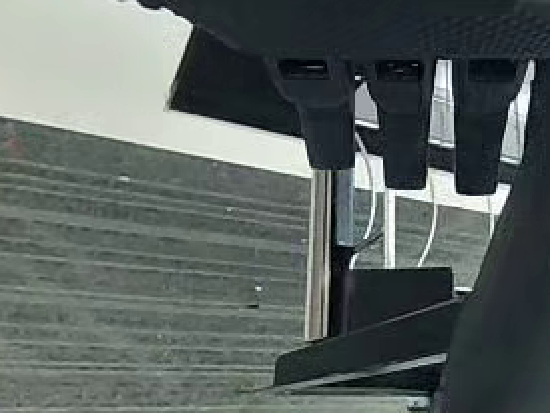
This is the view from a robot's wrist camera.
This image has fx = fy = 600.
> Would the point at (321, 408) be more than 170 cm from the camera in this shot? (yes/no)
No.
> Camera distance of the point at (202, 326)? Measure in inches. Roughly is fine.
28 in.
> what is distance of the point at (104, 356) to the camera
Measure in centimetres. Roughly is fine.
68 cm.
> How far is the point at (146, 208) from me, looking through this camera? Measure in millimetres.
726 mm.
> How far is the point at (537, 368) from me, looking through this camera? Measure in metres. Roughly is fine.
0.06 m.
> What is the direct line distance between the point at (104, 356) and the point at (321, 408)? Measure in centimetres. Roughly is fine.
23 cm.
